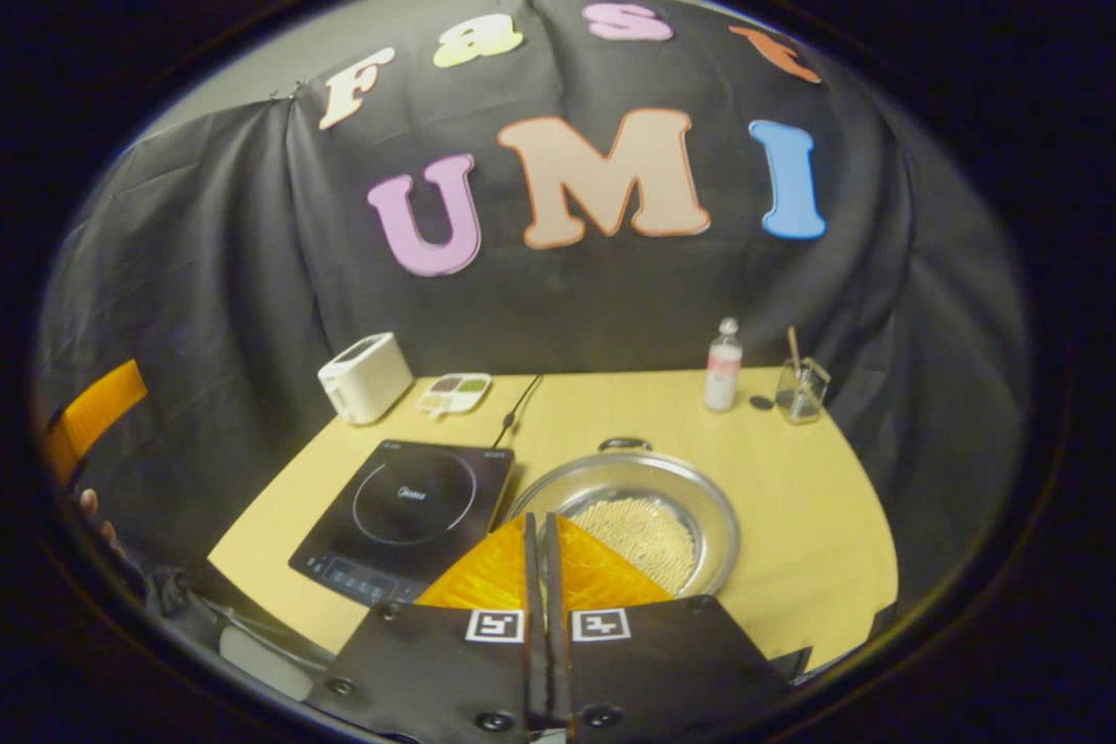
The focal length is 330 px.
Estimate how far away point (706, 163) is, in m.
0.44
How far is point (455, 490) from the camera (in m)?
0.41
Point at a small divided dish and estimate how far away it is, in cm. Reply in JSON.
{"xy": [457, 392], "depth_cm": 73.5}
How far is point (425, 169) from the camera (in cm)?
53.0
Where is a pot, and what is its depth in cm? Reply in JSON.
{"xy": [631, 517], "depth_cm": 38.6}
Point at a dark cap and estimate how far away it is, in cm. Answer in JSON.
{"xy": [761, 402], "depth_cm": 55.9}
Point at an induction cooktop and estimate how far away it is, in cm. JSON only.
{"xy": [406, 517], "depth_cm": 36.5}
